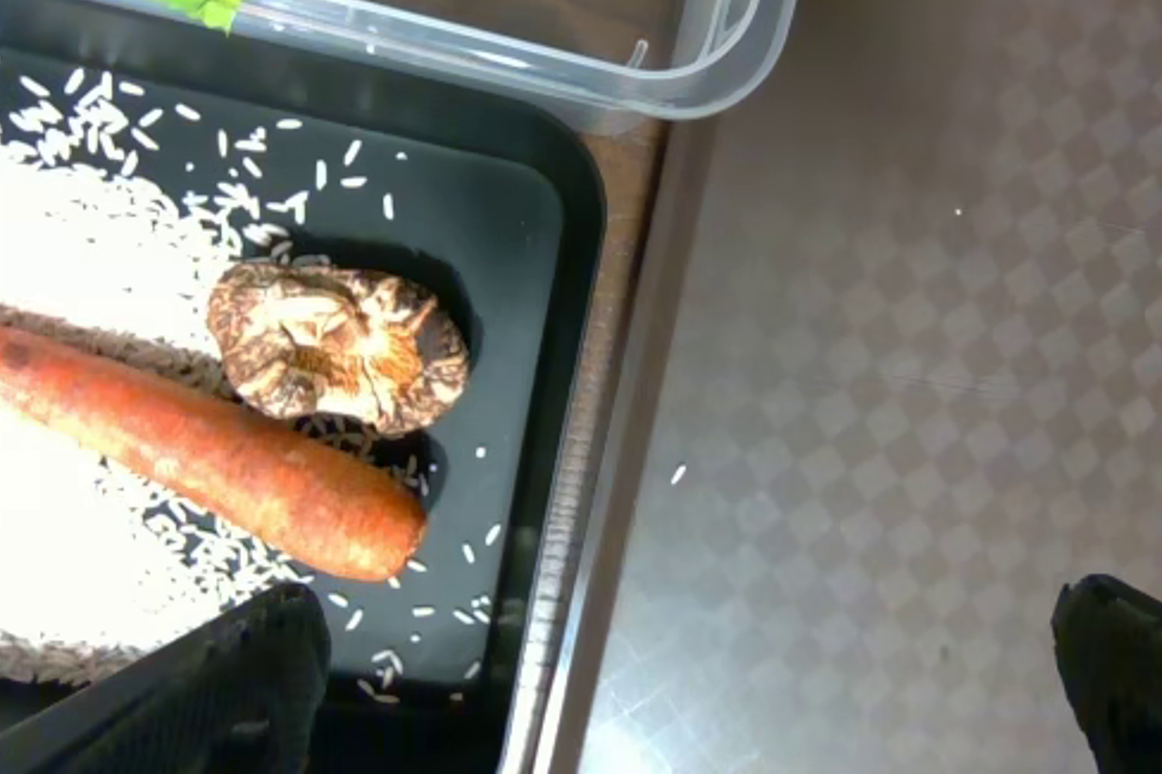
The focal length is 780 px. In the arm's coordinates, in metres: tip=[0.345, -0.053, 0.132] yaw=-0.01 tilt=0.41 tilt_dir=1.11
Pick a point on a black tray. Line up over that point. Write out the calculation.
Black tray: at (551, 229)
Spot straight below the gripper: (603, 419)
Error right in the image ≈ -0.016 m
Error up in the image ≈ 0.055 m
Image right, in the arm's axes = (cos(yaw), sin(yaw)) = (cos(-0.01), sin(-0.01)) = (1.000, -0.010)
Image up, in the arm's axes = (-sin(yaw), cos(yaw)) = (0.010, 1.000)
Move = error right × image right + error up × image up = -0.016 × (1.000, -0.010) + 0.055 × (0.010, 1.000) = (-0.015, 0.055) m
Target = tip + move = (0.345, -0.053) + (-0.015, 0.055) = (0.330, 0.002) m
Distance to move = √((-0.015)² + 0.055²) = 0.057 m
Already lined up (within 0.02 m)? 0.057 ≥ 0.02, so no
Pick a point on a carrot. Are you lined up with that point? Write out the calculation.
Carrot: at (167, 453)
Spot straight below the gripper: (603, 419)
Error right in the image ≈ -0.109 m
Error up in the image ≈ -0.003 m
Image right, in the arm's axes = (cos(yaw), sin(yaw)) = (cos(-0.01), sin(-0.01)) = (1.000, -0.010)
Image up, in the arm's axes = (-sin(yaw), cos(yaw)) = (0.010, 1.000)
Move = error right × image right + error up × image up = -0.109 × (1.000, -0.010) + (-0.003) × (0.010, 1.000) = (-0.109, -0.002) m
Target = tip + move = (0.345, -0.053) + (-0.109, -0.002) = (0.236, -0.055) m
Distance to move = √((-0.109)² + (-0.002)²) = 0.109 m
Lined up (within 0.02 m)? 0.109 ≥ 0.02, so no
